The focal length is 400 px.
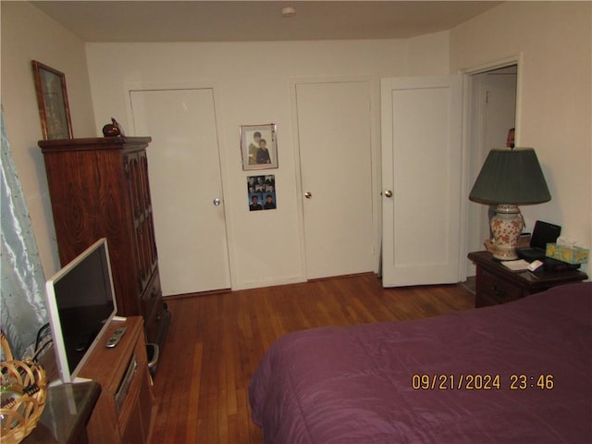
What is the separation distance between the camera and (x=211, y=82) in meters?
3.58

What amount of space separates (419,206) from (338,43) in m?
1.69

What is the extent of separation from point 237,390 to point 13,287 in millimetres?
1321

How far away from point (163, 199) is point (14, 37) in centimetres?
176

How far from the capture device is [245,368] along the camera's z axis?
2631mm

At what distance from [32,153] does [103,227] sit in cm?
55

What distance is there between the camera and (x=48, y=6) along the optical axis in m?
2.43

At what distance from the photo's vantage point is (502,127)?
3.69 metres

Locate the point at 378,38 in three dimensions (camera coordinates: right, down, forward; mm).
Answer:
(769, -1705, 3738)

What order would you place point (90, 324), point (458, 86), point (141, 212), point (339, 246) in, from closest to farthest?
point (90, 324), point (141, 212), point (458, 86), point (339, 246)

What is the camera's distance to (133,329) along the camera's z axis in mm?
1988

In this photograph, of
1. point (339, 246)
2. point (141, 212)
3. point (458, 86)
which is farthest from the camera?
point (339, 246)

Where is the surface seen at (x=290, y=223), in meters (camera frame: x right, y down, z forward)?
(-0.05, 0.01, 3.97)

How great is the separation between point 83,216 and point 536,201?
2.57m

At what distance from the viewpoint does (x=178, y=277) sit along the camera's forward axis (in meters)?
3.86

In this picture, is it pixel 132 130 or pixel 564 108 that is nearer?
pixel 564 108

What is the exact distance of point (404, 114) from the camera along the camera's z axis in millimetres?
3504

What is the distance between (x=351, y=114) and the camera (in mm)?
3854

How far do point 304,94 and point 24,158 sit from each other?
2.38 meters

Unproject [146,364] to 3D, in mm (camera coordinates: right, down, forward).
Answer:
(-791, 757, 2133)

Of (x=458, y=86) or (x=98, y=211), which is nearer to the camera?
(x=98, y=211)

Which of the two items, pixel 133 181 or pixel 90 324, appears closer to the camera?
pixel 90 324

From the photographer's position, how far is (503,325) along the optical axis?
167 centimetres
